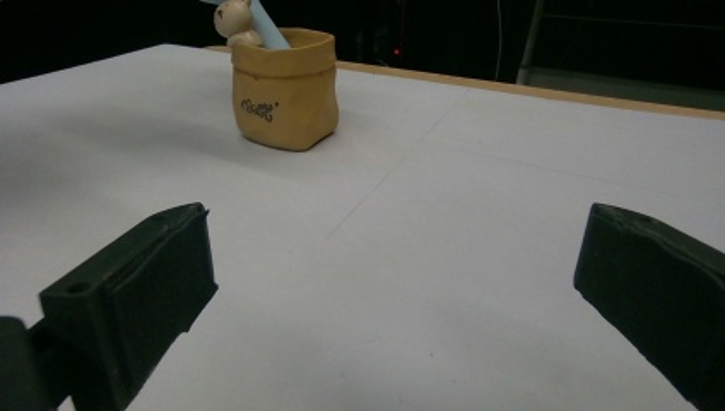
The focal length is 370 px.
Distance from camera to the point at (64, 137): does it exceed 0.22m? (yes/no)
yes
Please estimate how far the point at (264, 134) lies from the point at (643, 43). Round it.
about 1.58m
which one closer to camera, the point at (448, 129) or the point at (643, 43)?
the point at (448, 129)
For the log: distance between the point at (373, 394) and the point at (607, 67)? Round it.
about 1.69m
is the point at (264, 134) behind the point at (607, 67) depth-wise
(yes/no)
no
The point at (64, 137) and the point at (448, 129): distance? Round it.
about 0.33m
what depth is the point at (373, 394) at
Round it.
about 0.14m
